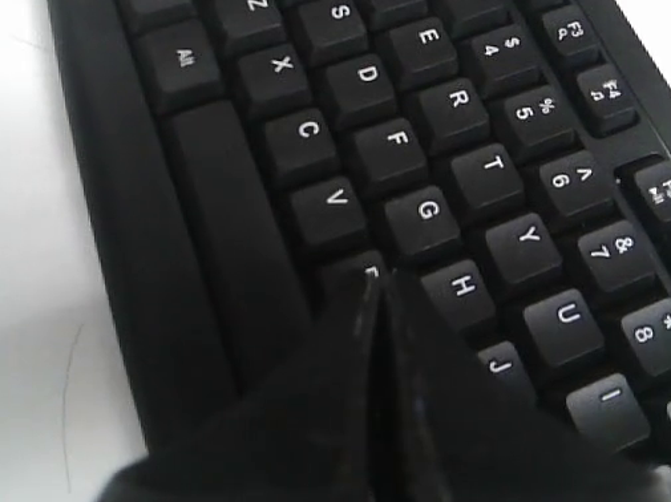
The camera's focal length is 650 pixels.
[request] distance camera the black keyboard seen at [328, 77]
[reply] 6.3 in
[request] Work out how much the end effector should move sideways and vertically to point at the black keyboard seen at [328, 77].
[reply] left 0.4 in, then up 1.5 in
